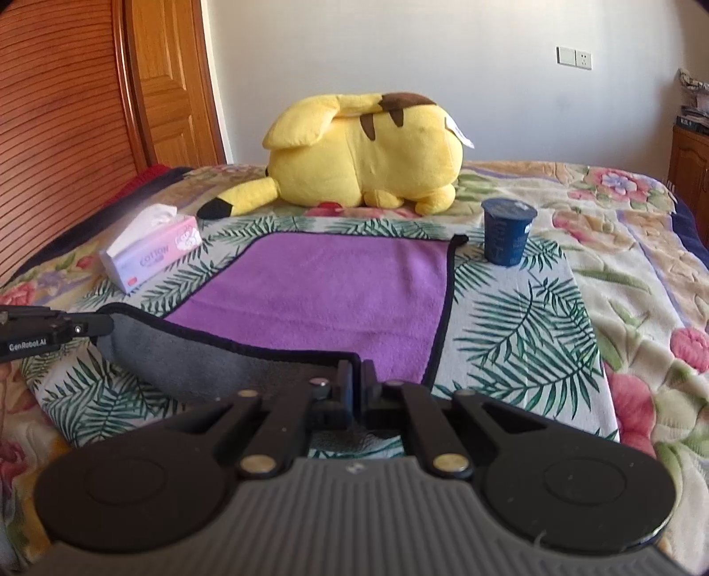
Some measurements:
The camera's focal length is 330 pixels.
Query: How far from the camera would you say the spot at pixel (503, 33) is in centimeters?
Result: around 92.8 centimeters
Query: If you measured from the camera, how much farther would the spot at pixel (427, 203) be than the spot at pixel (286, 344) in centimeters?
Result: around 26.6 centimeters
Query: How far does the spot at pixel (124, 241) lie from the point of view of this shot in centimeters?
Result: around 34.9 centimeters
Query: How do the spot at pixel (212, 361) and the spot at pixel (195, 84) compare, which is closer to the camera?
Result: the spot at pixel (212, 361)
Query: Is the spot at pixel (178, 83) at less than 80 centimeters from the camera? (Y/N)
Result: N
